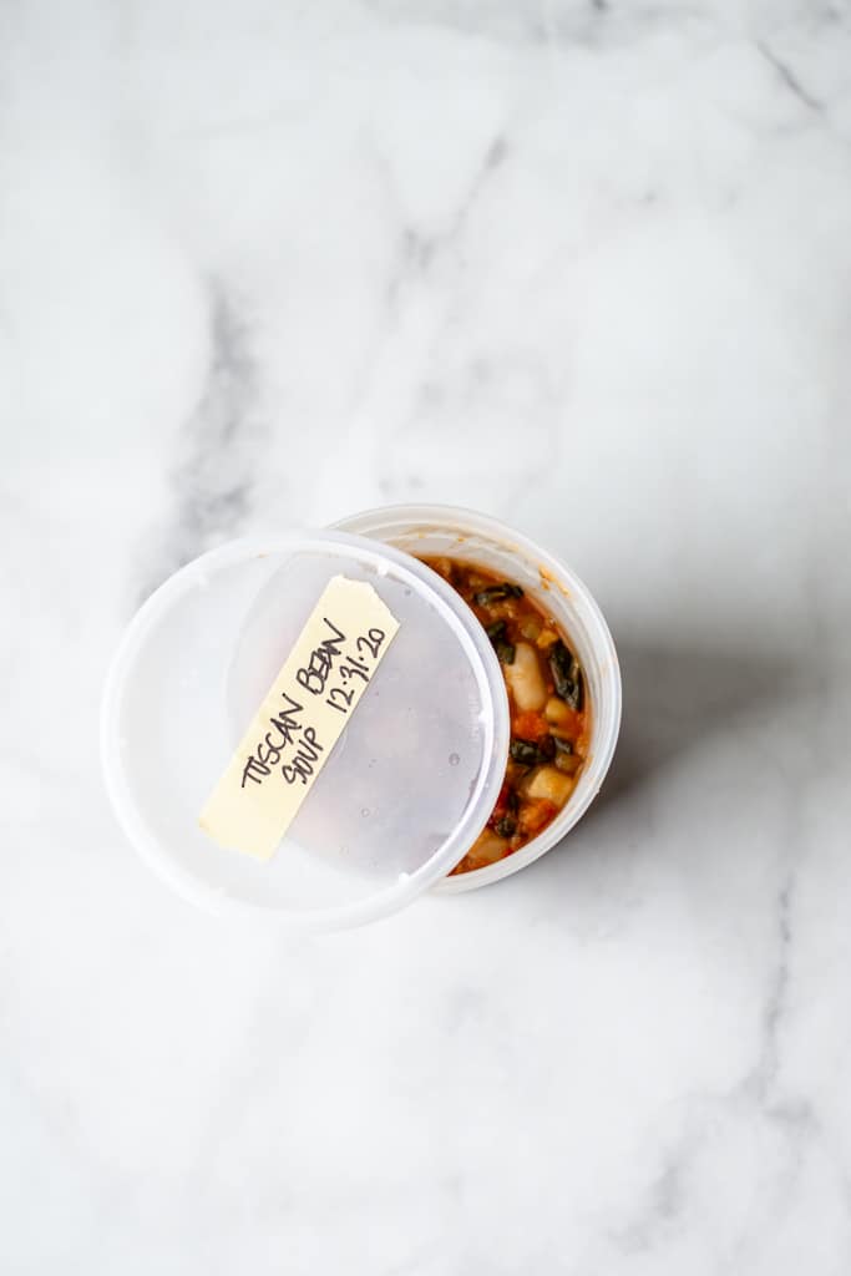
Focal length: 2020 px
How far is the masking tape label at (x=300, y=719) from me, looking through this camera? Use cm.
58.4 centimeters
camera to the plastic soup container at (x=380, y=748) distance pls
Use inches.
23.1 inches
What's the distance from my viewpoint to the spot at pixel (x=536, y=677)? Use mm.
643 millimeters
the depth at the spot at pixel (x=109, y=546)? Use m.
0.699 meters
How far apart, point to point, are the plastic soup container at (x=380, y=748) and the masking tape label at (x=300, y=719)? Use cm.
2.5 centimeters
